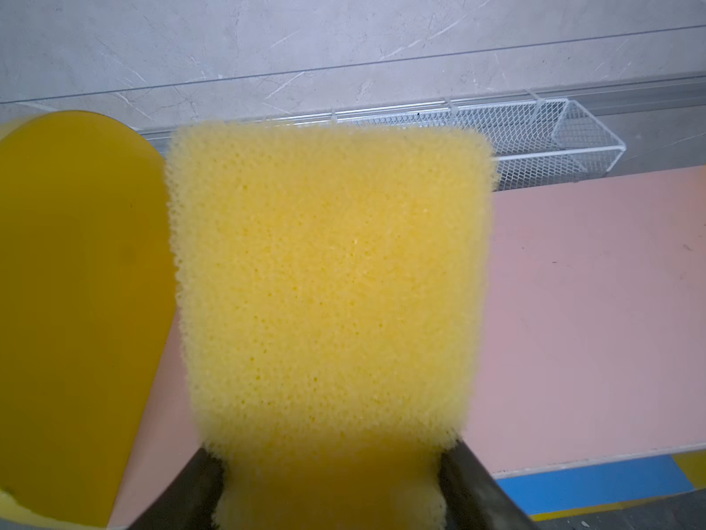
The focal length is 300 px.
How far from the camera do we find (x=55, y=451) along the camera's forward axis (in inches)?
4.33

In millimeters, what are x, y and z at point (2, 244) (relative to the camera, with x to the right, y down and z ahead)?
(-124, -7, 95)

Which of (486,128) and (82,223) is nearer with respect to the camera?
(82,223)

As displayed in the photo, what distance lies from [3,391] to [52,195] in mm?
72

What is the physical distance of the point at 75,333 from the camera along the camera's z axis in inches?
4.83

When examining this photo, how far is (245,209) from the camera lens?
0.190 ft

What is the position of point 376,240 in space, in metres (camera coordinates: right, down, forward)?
(0.005, -0.005, 0.063)

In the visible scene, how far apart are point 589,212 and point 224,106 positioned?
41.3 cm

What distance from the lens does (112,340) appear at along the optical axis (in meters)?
0.145

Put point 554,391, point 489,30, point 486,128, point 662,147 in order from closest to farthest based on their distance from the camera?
1. point 554,391
2. point 489,30
3. point 486,128
4. point 662,147

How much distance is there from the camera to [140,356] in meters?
0.165

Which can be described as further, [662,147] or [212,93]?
[662,147]

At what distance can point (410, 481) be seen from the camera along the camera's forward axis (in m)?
0.075

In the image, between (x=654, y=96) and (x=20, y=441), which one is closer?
(x=20, y=441)

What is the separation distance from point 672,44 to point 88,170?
61.6 centimetres

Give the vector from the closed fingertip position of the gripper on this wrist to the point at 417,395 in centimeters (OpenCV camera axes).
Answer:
(2.2, -1.9, -2.6)

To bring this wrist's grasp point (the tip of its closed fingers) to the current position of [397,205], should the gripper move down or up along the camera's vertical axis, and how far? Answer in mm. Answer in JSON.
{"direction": "up", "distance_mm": 59}

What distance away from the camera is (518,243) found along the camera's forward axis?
24.4 cm

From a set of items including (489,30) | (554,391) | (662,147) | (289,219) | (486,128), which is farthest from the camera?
(662,147)

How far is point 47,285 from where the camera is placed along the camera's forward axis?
111 mm

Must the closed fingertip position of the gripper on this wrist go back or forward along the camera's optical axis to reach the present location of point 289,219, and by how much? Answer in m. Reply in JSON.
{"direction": "back", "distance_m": 0.037}

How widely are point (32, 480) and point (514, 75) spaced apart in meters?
0.523

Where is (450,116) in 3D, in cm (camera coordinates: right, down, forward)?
(12.4, -18.0, 38.4)

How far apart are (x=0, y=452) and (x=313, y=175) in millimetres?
135

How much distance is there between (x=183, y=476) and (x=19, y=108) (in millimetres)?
538

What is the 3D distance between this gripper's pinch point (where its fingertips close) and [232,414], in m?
0.039

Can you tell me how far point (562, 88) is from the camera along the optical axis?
402 millimetres
